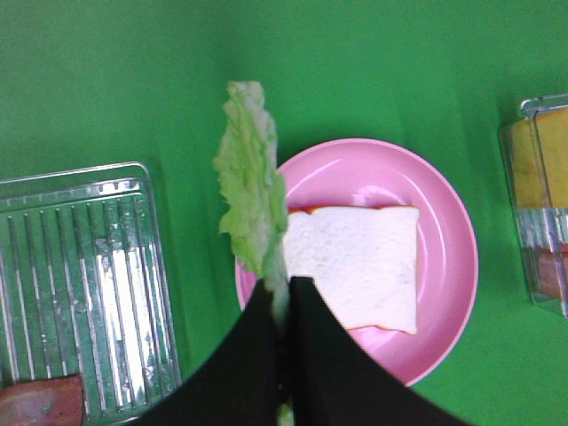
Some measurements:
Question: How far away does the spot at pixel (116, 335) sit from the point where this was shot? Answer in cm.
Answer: Roughly 34.0 centimeters

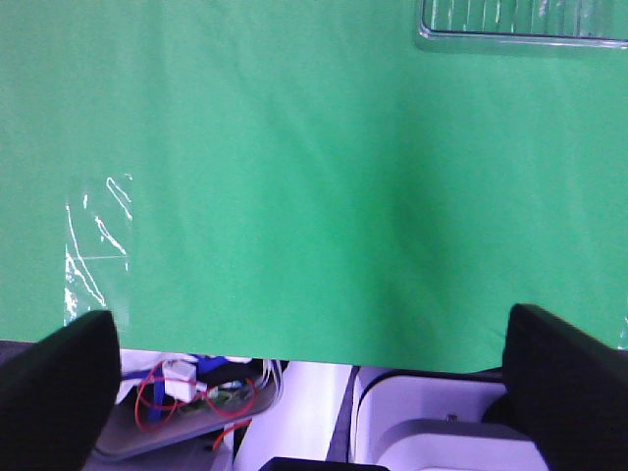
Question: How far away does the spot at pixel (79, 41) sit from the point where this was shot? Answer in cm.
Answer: Roughly 35.3 centimeters

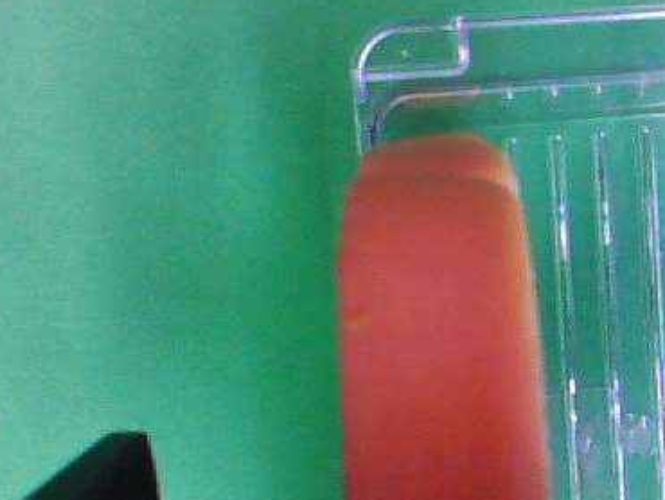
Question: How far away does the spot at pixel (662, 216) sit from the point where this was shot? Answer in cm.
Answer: Roughly 21.4 centimeters

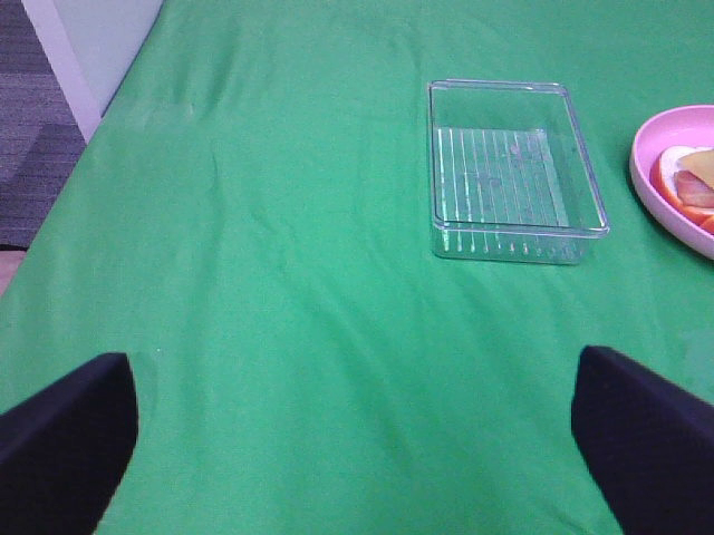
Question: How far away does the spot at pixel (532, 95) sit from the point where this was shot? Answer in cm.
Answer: Roughly 54.0 centimeters

